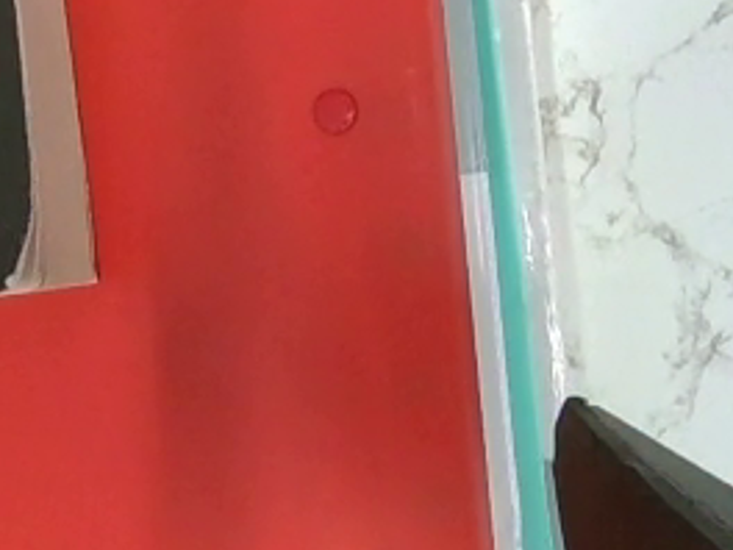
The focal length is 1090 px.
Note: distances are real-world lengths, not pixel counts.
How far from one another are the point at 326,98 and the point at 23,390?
0.091 m

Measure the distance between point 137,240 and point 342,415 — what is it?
54mm

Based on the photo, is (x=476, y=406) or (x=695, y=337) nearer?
(x=476, y=406)

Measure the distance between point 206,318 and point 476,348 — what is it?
0.175 ft

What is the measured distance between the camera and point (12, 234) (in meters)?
0.204

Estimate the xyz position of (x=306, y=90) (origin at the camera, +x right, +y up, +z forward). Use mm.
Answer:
(-11, 34, 201)

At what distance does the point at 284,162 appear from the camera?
0.204m

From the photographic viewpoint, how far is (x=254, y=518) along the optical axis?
0.211 m

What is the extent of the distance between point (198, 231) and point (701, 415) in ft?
0.370

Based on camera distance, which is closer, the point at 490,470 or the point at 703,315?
the point at 490,470

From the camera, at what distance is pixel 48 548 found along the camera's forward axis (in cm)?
22.8

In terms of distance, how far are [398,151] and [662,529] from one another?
101 millimetres

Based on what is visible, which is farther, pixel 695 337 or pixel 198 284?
pixel 695 337

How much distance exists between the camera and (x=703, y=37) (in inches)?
9.13

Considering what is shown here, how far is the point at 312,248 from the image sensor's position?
0.203 meters

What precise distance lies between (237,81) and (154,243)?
36mm

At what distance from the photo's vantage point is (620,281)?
237mm

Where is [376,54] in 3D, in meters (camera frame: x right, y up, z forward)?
(0.001, 0.039, 0.196)

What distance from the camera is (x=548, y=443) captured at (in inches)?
8.13

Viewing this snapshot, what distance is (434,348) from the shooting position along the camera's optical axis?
0.197m

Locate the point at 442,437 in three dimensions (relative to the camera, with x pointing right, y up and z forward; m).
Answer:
(0.013, -0.029, 0.197)
